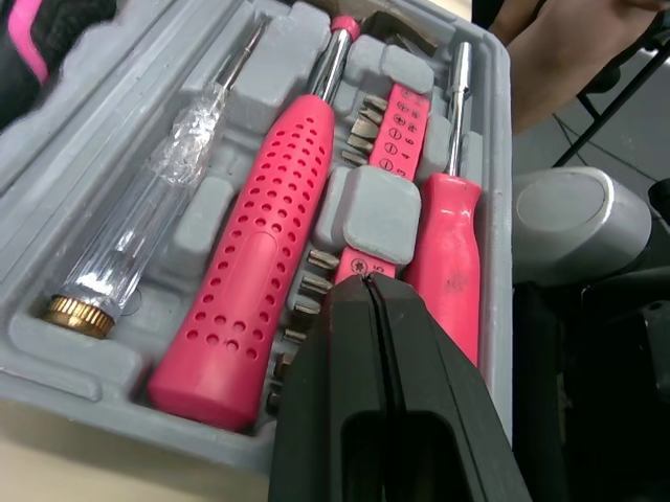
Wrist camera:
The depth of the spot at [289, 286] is 104 mm.
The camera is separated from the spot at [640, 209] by 264 mm.
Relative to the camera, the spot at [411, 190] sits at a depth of 124 mm.
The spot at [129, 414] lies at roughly 79 mm from the camera.
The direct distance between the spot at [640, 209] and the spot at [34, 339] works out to 321 mm.
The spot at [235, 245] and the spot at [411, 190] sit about 56 mm from each other.
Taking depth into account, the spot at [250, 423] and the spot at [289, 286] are 34 mm apart.
